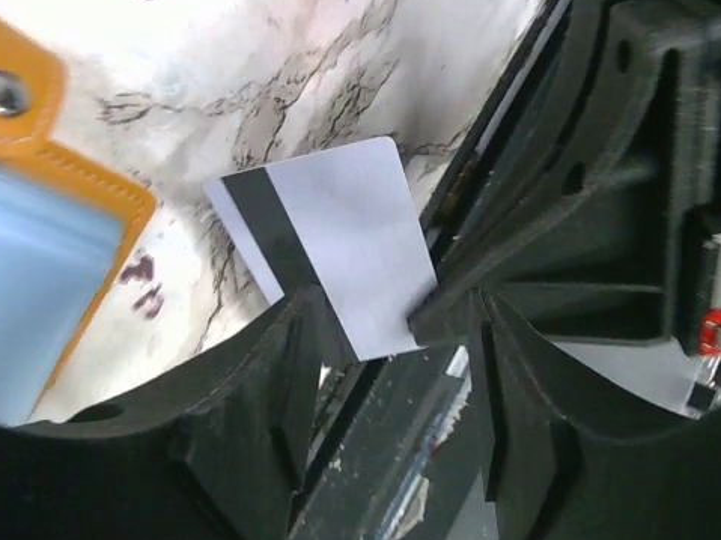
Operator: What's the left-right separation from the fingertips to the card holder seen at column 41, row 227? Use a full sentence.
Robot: Seen from the wrist camera, the card holder seen at column 41, row 227 is offset from the fingertips by 8.5 centimetres to the left.
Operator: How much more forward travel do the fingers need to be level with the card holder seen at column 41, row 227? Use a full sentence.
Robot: In the gripper's forward direction, the gap from the tips to the card holder seen at column 41, row 227 measures 0.9 centimetres.
